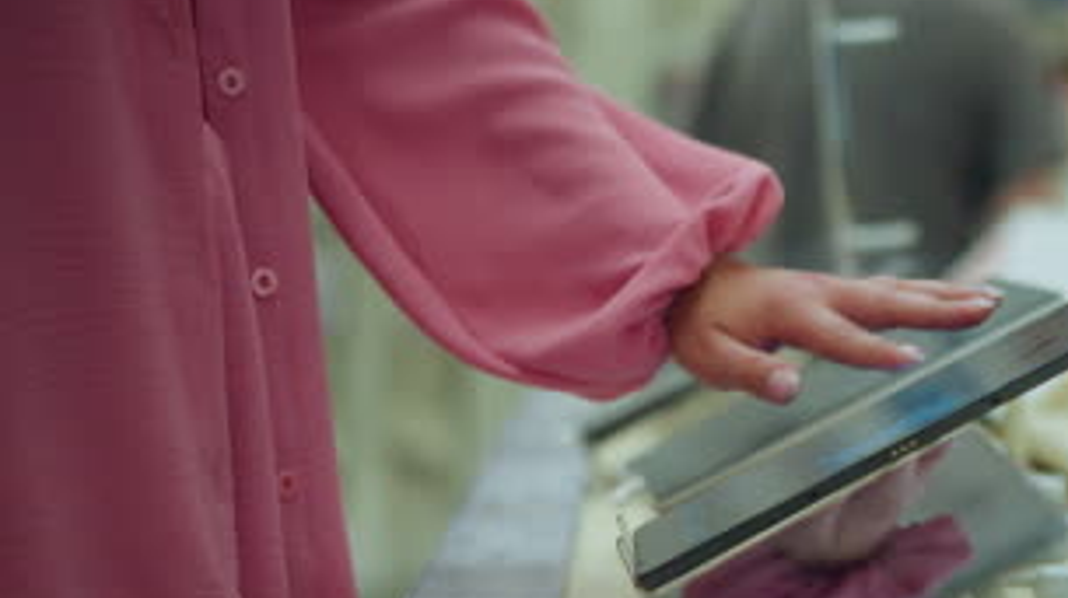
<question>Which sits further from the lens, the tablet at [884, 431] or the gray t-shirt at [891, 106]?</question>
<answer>The gray t-shirt.</answer>
